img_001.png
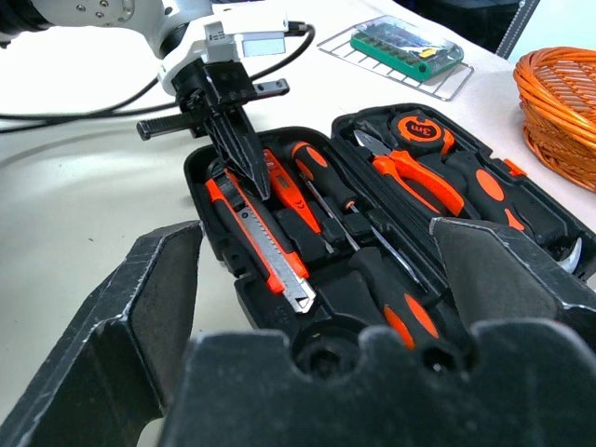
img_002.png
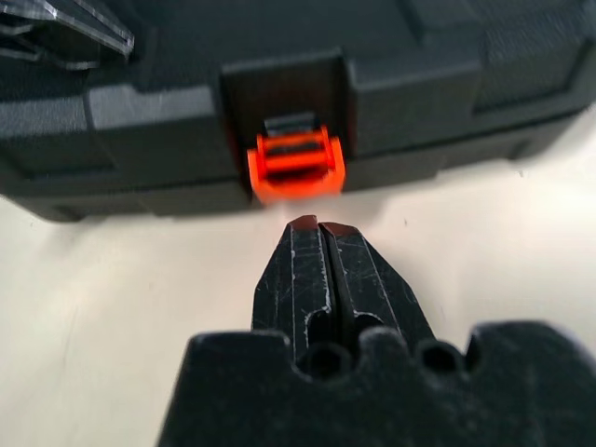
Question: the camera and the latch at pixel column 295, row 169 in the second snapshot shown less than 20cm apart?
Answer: Yes

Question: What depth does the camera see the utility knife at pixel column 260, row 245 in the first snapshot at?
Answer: About 25.4cm

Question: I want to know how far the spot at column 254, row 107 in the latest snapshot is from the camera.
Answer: About 10.5cm

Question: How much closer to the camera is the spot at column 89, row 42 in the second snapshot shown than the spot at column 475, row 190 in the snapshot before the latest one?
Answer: 21.6cm

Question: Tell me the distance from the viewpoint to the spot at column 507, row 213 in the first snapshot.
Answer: About 29.2cm

